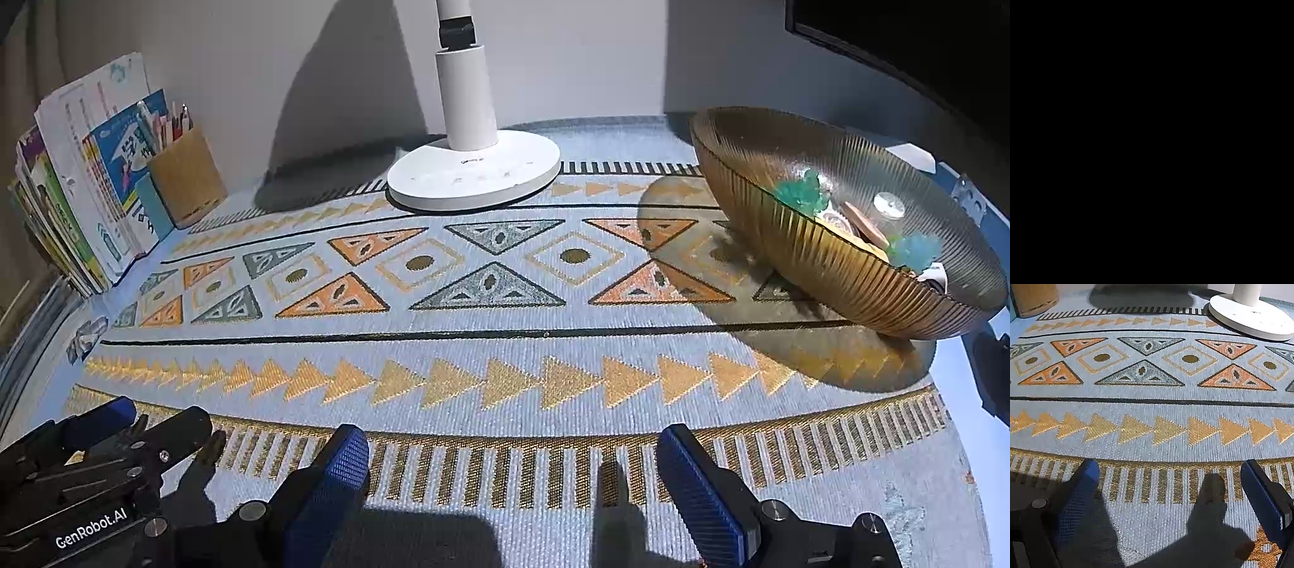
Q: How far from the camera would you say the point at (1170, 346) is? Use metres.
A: 0.229
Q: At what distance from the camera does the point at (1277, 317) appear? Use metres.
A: 0.262
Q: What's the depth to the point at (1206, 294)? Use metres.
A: 0.337
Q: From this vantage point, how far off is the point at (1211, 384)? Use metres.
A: 0.190
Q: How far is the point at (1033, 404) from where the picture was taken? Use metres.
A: 0.179
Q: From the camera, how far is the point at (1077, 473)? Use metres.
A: 0.097
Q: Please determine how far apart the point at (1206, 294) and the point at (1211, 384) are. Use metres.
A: 0.270
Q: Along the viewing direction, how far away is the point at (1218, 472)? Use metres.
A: 0.138
